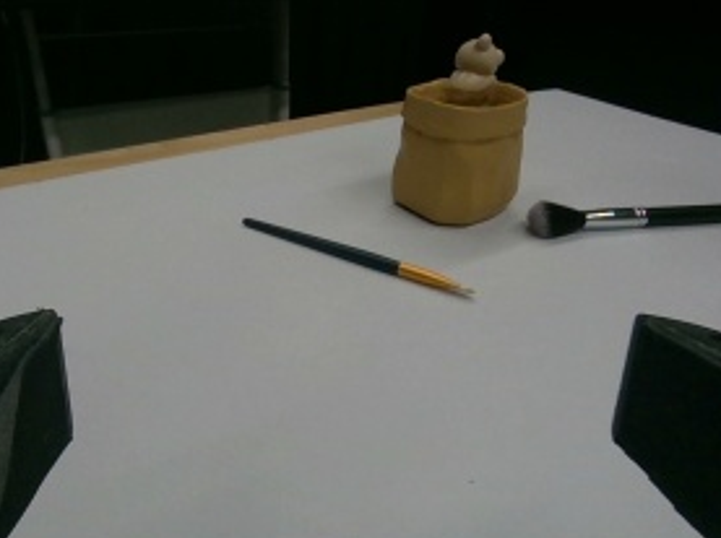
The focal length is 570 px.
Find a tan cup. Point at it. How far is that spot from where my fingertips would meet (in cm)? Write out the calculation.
Where the fingertips would meet: pixel (335, 342), depth ≈ 11.4 cm
Tan cup: pixel (462, 149), depth ≈ 33.8 cm
Forward = object depth − fingertip depth = 33.8 − 11.4 = 22.4 cm
Right of the fingertips ≈ 9.5 cm
Down from the fingertips ≈ -10.1 cm
Total distance = √(forward² + right² + down²) = √(22.4² + 9.5² + (-10.1)²) = 26.3 cm
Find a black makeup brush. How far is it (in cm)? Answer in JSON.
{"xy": [631, 219], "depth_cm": 36.4}
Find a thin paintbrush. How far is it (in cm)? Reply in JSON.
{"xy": [355, 253], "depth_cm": 33.0}
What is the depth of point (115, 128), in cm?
171.3
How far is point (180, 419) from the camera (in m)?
0.227
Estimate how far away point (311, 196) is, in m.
0.408
